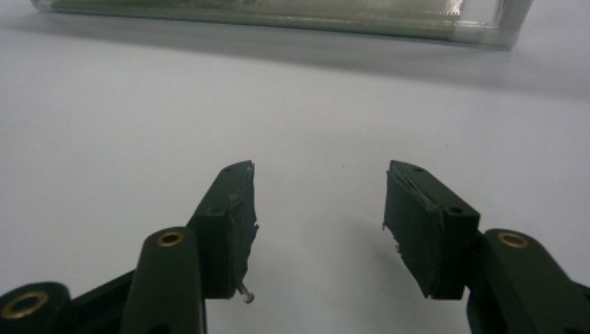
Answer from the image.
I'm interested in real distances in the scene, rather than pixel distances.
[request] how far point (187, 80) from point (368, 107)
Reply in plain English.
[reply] I'd say 13.0 cm.
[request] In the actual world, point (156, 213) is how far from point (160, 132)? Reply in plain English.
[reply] Estimated: 5.8 cm.
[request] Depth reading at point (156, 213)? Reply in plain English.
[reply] I'd say 14.7 cm.
